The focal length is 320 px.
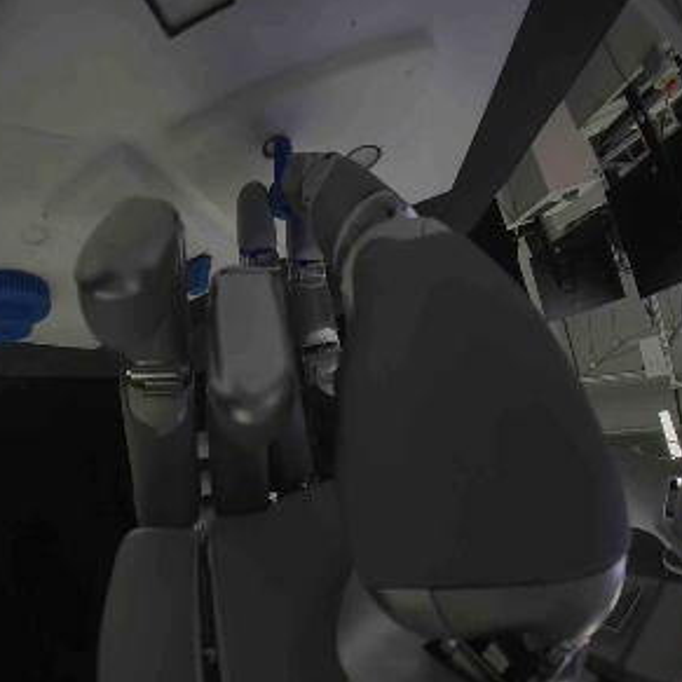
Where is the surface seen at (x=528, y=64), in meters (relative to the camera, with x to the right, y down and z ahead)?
(0.102, -0.120, 0.124)

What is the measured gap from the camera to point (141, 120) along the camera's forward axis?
3.58 inches

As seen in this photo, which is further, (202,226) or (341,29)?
(202,226)

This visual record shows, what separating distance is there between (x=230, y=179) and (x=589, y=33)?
0.21 meters

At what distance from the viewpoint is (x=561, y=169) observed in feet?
3.30

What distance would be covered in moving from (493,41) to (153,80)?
143 mm

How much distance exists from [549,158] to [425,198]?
1155 millimetres

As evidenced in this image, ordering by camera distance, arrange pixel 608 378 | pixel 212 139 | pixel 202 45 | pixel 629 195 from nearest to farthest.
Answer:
1. pixel 202 45
2. pixel 212 139
3. pixel 629 195
4. pixel 608 378

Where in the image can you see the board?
(26,132)

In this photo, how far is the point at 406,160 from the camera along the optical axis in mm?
176

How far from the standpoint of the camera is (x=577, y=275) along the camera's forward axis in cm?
120.9

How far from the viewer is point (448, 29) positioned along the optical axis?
96 millimetres

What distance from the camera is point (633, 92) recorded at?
53.6 cm

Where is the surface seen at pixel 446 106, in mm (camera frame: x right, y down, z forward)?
(57, -102, 144)

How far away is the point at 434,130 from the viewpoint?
0.16 meters

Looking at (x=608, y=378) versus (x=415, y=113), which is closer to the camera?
(x=415, y=113)

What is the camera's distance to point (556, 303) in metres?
1.27
